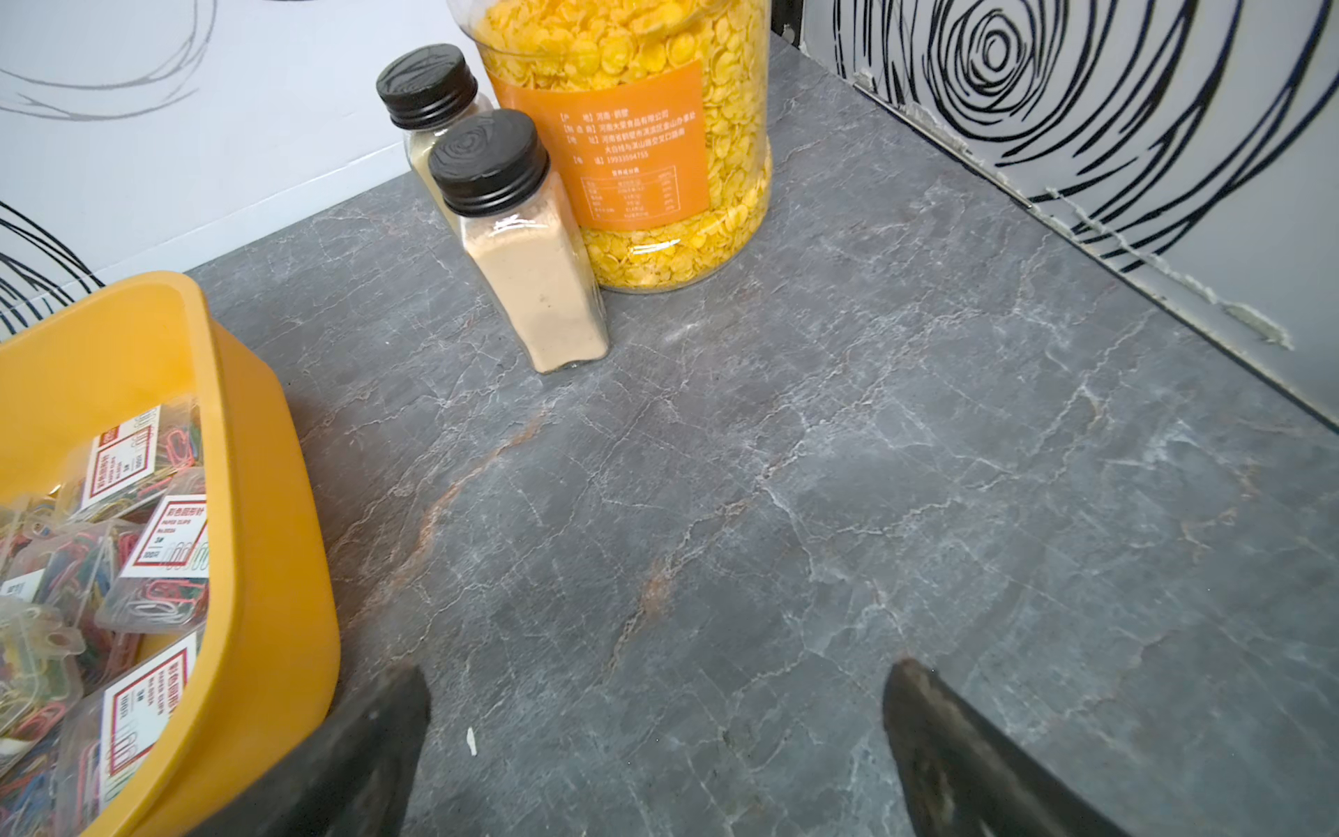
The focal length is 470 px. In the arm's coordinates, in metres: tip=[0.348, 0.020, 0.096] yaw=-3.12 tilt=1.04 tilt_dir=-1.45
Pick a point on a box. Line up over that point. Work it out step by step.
Box: at (276, 506)
Where the gripper would land: (699, 709)
Gap right in the image ≈ -0.163 m
Gap up in the image ≈ 0.063 m
Image right, in the arm's axes = (cos(yaw), sin(yaw)) = (cos(-3.12), sin(-3.12)) = (-1.000, -0.022)
Image up, in the arm's axes = (-sin(yaw), cos(yaw)) = (0.022, -1.000)
Move = gap right * image right + gap up * image up = -0.163 * (-1.000, -0.022) + 0.063 * (0.022, -1.000) = (0.164, -0.059) m
Goal = tip + move = (0.348, 0.020) + (0.164, -0.059) = (0.512, -0.039) m
Length of the move = sqrt(0.164^2 + (-0.059)^2) = 0.174 m
Lined up before the move (within 0.02 m)? 0.174 >= 0.02, so no
